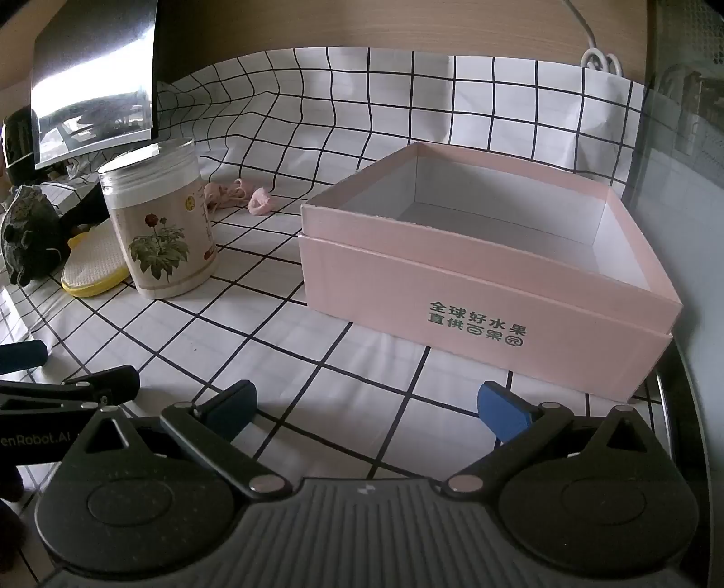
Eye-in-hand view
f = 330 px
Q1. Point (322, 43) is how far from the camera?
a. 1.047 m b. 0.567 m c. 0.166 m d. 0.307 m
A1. d. 0.307 m

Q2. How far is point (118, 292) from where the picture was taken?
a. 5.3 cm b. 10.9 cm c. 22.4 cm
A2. c. 22.4 cm

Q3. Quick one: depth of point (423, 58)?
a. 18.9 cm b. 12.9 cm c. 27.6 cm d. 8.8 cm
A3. c. 27.6 cm

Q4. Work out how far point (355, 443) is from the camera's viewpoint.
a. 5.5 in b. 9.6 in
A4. a. 5.5 in

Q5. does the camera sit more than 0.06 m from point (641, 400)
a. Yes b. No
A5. a. Yes

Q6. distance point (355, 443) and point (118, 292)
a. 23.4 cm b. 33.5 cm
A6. a. 23.4 cm

